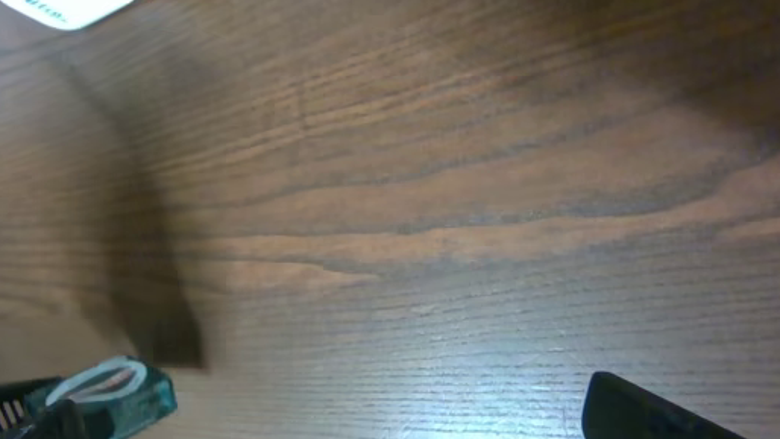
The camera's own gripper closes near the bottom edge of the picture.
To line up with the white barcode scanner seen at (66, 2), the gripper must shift left.
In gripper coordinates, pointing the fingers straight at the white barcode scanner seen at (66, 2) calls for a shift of 0.167 m left and 0.086 m up.
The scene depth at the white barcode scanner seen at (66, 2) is 0.319 m.
